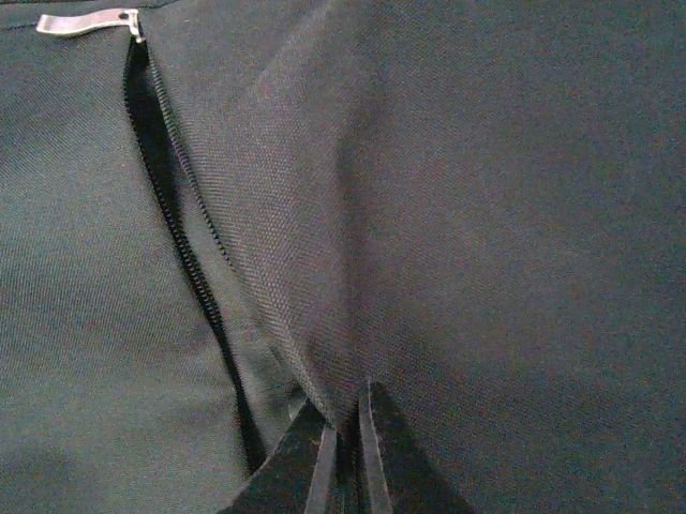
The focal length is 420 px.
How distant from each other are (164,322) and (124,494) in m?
0.06

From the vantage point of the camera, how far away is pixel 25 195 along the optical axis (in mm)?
140

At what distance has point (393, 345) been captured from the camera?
0.13 m

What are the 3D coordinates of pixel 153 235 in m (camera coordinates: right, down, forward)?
(-0.063, -0.007, 0.139)

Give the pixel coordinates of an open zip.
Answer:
(182, 237)

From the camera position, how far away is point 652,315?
0.16 metres

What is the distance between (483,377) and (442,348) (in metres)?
0.02

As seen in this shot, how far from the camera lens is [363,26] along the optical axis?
15.1 centimetres

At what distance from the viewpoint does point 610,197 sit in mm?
163

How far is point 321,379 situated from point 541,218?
0.11 metres

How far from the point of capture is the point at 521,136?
164mm

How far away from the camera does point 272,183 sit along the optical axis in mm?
115

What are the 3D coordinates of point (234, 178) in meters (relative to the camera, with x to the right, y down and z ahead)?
(-0.030, -0.021, 0.113)

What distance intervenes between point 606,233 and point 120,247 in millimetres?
178

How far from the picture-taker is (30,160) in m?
0.14
